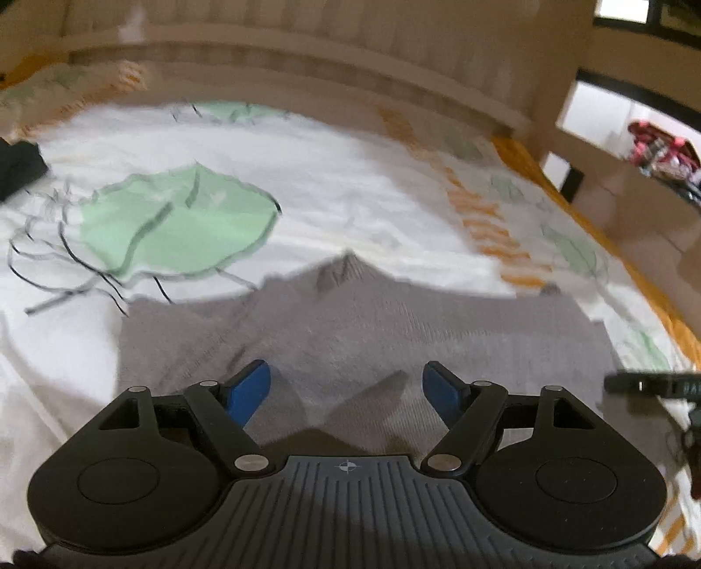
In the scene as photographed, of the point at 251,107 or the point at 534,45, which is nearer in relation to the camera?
the point at 251,107

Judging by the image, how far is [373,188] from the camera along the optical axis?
0.461 m

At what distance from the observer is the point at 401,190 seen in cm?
48.5

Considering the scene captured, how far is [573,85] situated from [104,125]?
4.570 ft

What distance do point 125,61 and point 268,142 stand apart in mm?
747

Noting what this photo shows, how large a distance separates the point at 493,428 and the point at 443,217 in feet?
1.371

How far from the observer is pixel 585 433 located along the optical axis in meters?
0.057

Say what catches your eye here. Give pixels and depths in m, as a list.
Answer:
- beige headboard (306, 57): 0.836 m

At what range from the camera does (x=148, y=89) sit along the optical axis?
0.662m

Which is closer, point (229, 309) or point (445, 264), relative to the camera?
point (229, 309)

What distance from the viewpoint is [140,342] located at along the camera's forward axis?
0.157 m

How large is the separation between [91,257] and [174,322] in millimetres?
118

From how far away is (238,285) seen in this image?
0.761ft

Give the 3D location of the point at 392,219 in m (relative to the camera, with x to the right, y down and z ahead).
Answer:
(0.054, -0.091, 0.393)

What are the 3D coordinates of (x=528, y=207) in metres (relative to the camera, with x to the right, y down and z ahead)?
(0.394, -0.187, 0.623)

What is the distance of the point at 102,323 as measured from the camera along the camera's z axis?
16.4cm

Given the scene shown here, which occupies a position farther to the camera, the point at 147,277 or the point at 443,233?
the point at 443,233

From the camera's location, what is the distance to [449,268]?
0.338m
